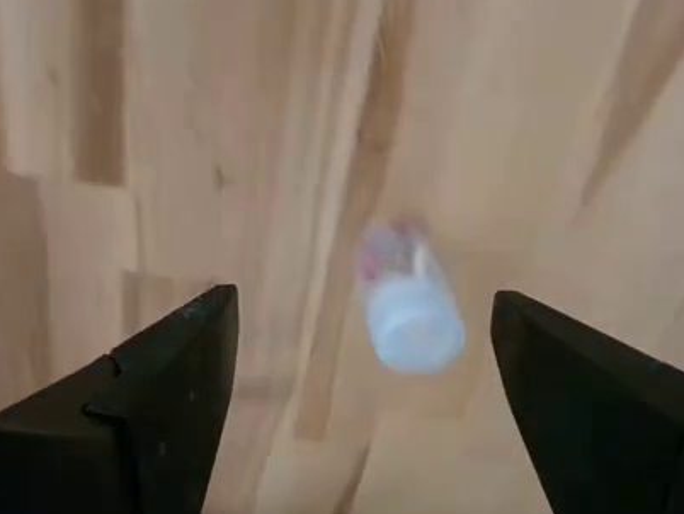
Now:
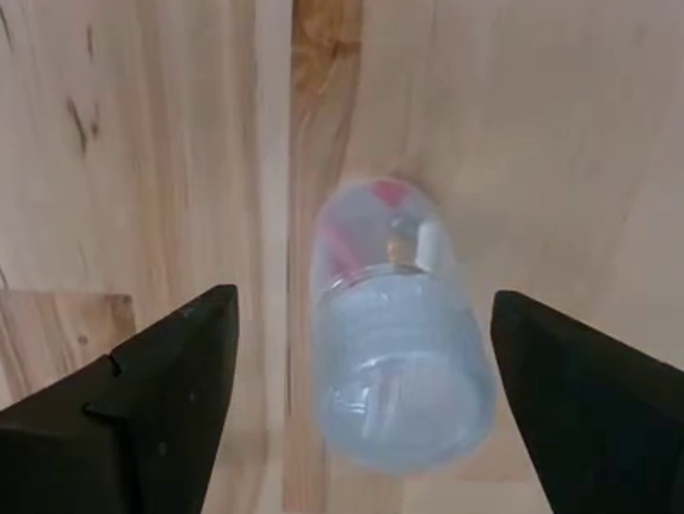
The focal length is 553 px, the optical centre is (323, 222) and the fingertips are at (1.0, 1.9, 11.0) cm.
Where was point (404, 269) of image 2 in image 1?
[406, 276]
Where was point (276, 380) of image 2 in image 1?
[305, 344]
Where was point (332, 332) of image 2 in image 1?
[361, 315]
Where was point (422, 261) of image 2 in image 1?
[417, 272]
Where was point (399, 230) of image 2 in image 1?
[403, 253]
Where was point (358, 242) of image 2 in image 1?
[380, 259]
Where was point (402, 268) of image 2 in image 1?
[405, 275]
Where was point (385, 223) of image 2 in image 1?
[396, 248]
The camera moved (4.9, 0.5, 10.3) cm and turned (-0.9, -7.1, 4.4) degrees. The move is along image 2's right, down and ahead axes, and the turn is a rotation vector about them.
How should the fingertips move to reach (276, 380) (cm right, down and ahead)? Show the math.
In image 1: (305, 344)
Lens distortion: small
With the camera's turn undone = (305, 344) rotated by (0.9, 7.1, -4.4) degrees = (383, 334)
Disparity in x = 383 − 276 = 107 px
Pixels from centre = 383 − 323 = 60 px
Depth = (focal length × move right − pixels from centre × move ahead) / disparity = (553 × 4.9 − 60 × 10.3) / 107 = (2709.7 − 618) / 107 = 2091.7 / 107 = 19.5 cm
Right of the camera = (x − centre x) × depth / focal length = (276 − 323) × 19.5 / 553 = -1.7 cm
Down from the camera = (y − centre y) × depth / focal length = (380 − 222) × 19.5 / 553 = 5.6 cm
Offset = (right, down, depth) − fingertips = (-1.7, 5.6, 19.5) − (1.0, 1.9, 11.0) = (-2.7, 3.7, 8.5) cm
Is that point where the fingertips would close? no
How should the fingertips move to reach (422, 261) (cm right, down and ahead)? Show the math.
In image 1: (417, 272)
Lens distortion: small
With the camera's turn undone = (417, 272) rotated by (0.9, 7.1, -4.4) degrees = (493, 254)
Disparity in x = 493 − 422 = 71 px
Pixels from centre = 493 − 323 = 170 px
Depth = (focal length × move right − pixels from centre × move ahead) / disparity = (553 × 4.9 − 170 × 10.3) / 71 = (2709.7 − 1751) / 71 = 958.7 / 71 = 13.5 cm
Right of the camera = (x − centre x) × depth / focal length = (422 − 323) × 13.5 / 553 = 2.4 cm
Down from the camera = (y − centre y) × depth / focal length = (261 − 222) × 13.5 / 553 = 1.0 cm
Offset = (right, down, depth) − fingertips = (2.4, 1.0, 13.5) − (1.0, 1.9, 11.0) = (1.4, -0.9, 2.5) cm
Is that point where the fingertips would close? no
